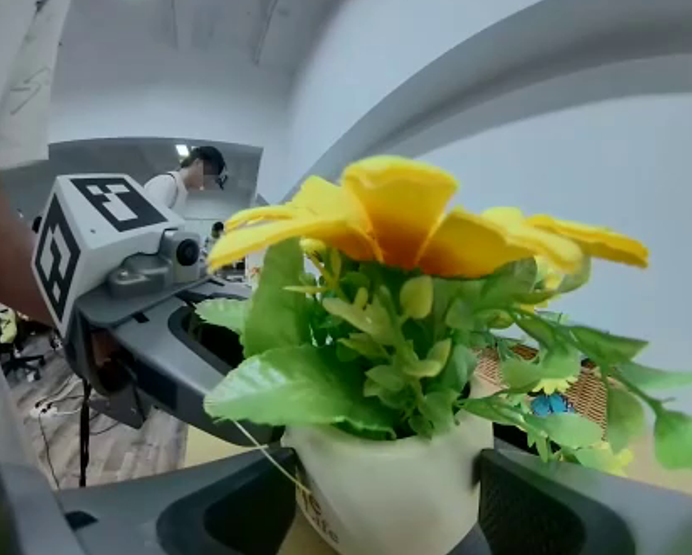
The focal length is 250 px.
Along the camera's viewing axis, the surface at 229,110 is 256.3 centimeters out.
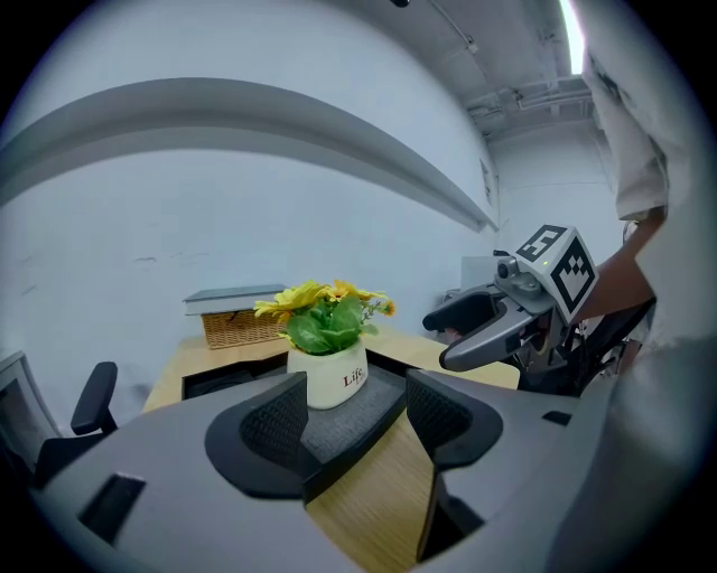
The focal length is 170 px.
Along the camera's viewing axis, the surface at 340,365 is 20.3 centimeters out.
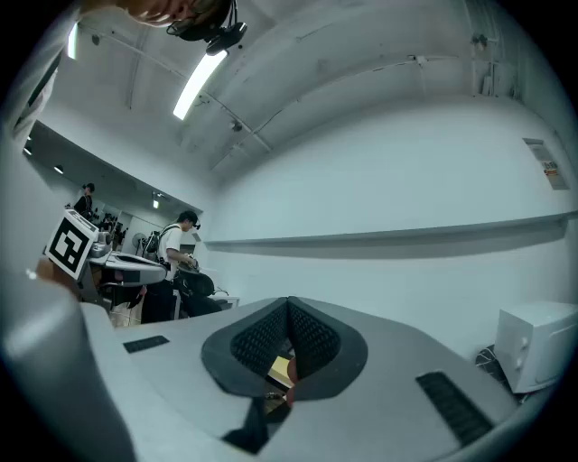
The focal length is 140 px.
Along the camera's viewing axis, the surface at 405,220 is 72.5 centimeters out.
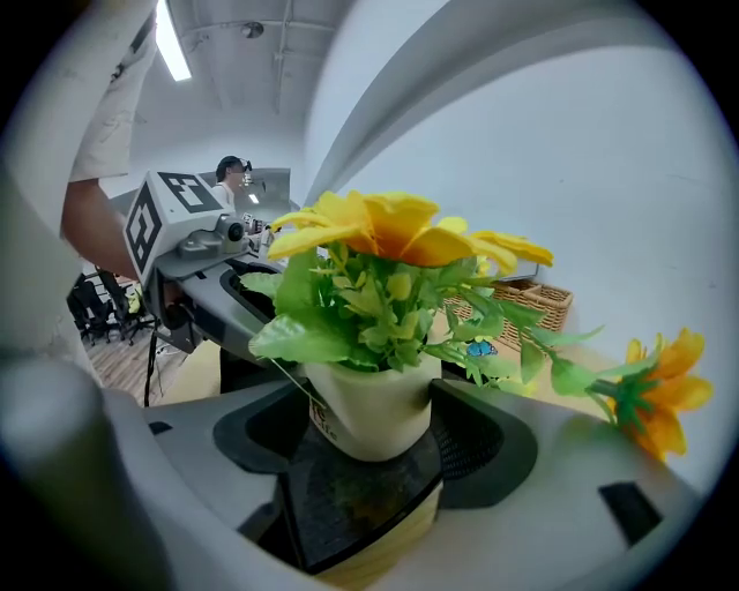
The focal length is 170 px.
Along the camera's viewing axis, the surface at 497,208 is 32.5 centimeters out.
